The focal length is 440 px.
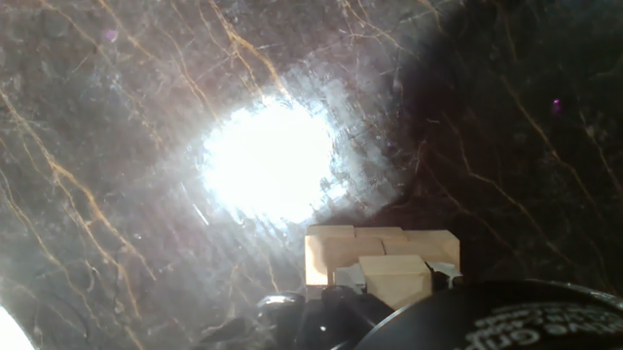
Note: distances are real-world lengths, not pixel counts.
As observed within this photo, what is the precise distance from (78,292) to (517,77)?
1.045ft

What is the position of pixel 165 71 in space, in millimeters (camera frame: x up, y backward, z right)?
(68, -284, -98)

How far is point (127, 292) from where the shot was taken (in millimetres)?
299

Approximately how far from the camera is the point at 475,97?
10.80 inches

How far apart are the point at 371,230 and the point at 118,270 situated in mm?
172

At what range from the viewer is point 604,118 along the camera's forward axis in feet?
0.890

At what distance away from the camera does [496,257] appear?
0.282 metres

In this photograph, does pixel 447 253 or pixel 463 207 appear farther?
pixel 463 207

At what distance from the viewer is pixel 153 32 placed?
28.2 centimetres

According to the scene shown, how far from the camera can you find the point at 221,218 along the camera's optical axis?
0.291m

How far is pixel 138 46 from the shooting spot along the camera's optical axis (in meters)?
0.283

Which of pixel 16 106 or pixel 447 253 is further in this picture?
pixel 16 106

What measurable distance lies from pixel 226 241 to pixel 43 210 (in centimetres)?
12.5

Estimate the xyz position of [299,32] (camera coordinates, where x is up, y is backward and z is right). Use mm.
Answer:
(91, -277, -12)

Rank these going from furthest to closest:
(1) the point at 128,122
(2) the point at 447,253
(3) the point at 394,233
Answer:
(1) the point at 128,122
(3) the point at 394,233
(2) the point at 447,253

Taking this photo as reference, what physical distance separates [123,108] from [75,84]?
3.5cm

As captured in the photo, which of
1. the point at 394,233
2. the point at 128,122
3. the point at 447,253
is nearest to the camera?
the point at 447,253

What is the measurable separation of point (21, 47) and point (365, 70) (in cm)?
22.4

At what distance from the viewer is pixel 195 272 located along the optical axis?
295 mm

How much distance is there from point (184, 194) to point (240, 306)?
0.274 feet

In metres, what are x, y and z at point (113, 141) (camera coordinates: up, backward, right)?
(0.024, -0.290, -0.134)

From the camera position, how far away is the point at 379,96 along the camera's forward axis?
27.7 centimetres
